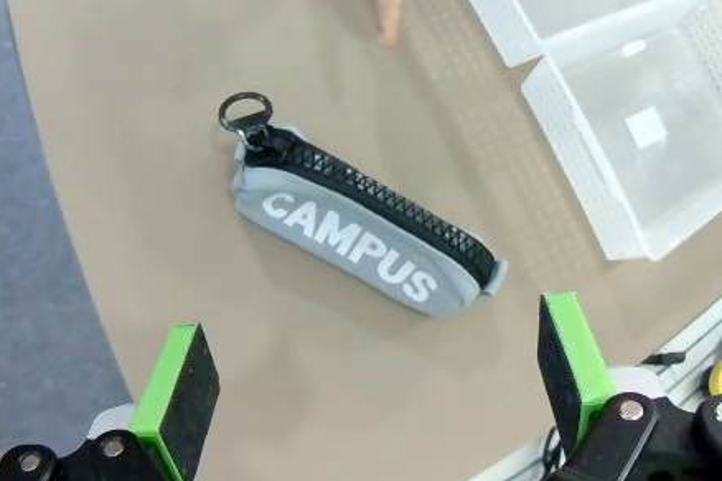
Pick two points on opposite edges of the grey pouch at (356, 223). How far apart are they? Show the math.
Actual size ≈ 20.5 cm
Endpoints: (240, 146), (473, 302)
Apparent size = √((473 - 240)² + (302 - 146)²) = 280 px
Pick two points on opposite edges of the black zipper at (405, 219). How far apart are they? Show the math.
Actual size ≈ 20.3 cm
Endpoints: (250, 138), (495, 266)
Apparent size = √((495 - 250)² + (266 - 138)²) = 276 px
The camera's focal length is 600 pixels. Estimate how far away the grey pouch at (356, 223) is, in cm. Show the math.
Depth = focal length × actual size / apparent size = 600 × 20.5 / 280 = 43.9 cm
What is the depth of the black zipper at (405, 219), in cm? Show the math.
Depth = focal length × actual size / apparent size = 600 × 20.3 / 276 = 44.1 cm
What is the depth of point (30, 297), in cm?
124.9
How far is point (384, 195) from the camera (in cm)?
40.9
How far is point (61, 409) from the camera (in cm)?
118.6
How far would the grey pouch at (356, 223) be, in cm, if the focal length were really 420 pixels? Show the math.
Depth = focal length × actual size / apparent size = 420 × 20.5 / 280 = 30.8 cm
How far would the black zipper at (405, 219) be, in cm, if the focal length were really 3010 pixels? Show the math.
Depth = focal length × actual size / apparent size = 3010 × 20.3 / 276 = 221.4 cm
